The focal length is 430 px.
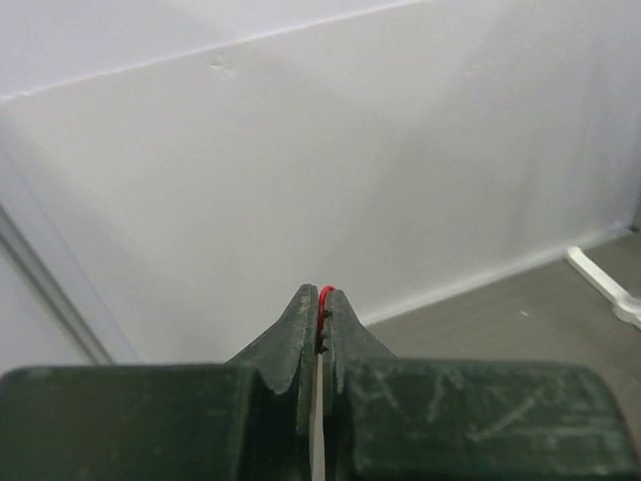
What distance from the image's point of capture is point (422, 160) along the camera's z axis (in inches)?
30.19

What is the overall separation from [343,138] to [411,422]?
696 mm

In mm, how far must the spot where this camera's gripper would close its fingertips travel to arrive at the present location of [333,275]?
699

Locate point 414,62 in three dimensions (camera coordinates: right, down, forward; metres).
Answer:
(0.145, -0.276, 0.671)

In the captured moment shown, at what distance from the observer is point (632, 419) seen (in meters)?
0.658

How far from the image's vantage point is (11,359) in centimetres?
55.4

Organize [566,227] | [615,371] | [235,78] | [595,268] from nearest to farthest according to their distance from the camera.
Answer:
1. [235,78]
2. [615,371]
3. [595,268]
4. [566,227]

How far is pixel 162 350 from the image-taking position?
82.8 cm

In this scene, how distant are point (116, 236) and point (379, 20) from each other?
51.7 centimetres

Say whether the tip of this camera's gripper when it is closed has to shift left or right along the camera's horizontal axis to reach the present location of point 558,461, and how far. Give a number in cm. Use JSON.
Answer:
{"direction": "right", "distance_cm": 1.7}

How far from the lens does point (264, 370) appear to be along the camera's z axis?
79 millimetres

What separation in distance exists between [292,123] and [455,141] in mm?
297

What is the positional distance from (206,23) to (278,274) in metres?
0.429

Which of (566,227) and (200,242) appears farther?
(566,227)

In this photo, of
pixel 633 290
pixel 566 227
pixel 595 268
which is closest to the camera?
pixel 633 290

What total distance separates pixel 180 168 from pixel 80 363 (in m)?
0.381

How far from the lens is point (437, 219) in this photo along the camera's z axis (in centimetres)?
84.6

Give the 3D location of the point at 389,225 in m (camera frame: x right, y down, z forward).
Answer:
(0.130, -0.028, 0.821)

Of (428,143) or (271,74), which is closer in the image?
(271,74)

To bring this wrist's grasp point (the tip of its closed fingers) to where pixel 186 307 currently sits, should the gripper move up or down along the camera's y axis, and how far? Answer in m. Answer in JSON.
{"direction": "down", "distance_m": 0.103}

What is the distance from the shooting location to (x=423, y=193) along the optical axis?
80.3cm

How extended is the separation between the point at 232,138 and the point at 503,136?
0.486 m

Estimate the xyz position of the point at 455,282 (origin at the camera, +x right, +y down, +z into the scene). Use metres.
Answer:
(0.296, 0.091, 0.948)

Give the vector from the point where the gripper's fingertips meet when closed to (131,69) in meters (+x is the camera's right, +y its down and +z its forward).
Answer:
(-0.248, -0.244, 0.422)

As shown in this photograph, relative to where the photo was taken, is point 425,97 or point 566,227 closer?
point 425,97

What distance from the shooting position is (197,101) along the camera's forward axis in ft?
2.016

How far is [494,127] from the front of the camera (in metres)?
0.771
